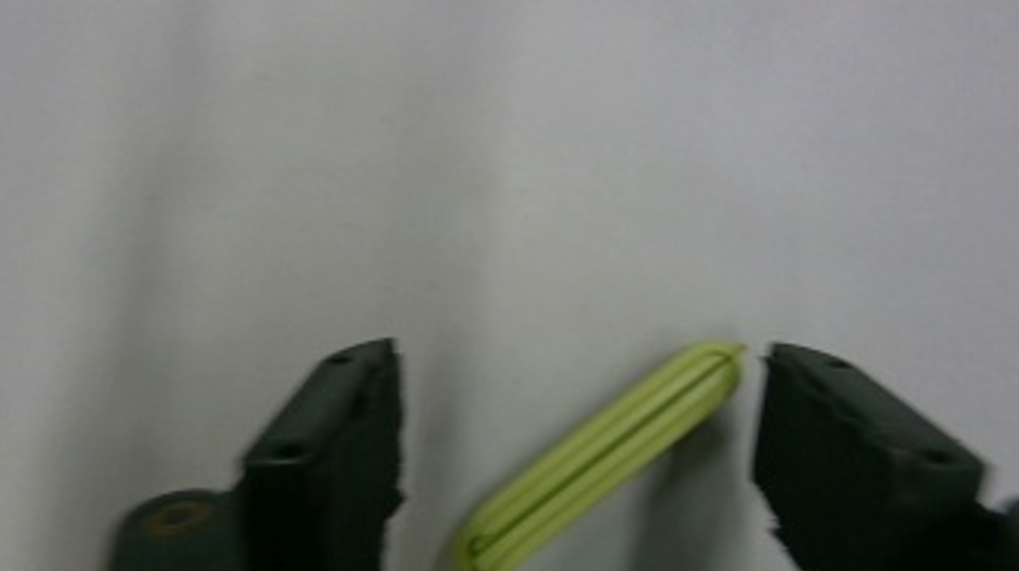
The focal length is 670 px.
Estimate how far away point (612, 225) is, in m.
0.120
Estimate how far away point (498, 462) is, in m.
0.117
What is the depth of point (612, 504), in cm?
11.6
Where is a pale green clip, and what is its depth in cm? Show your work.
Location: (664, 406)
Endpoints: (549, 450), (594, 505)
Size in pixels = sqrt((594 - 549)^2 + (505 - 450)^2) = 71 px
True size ≈ 1.1 cm
Distance from the camera = focal length * true size / size in pixels = 670 * 1.1 / 71 = 10.4 cm
